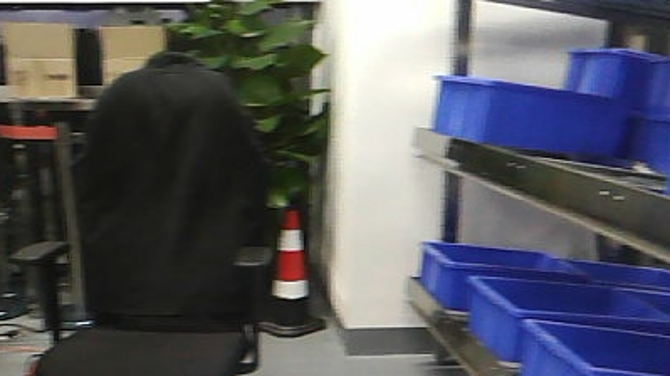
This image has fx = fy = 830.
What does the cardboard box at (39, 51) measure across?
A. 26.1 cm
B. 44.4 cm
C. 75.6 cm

A. 26.1 cm

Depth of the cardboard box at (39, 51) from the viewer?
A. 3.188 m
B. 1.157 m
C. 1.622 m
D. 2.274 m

A. 3.188 m

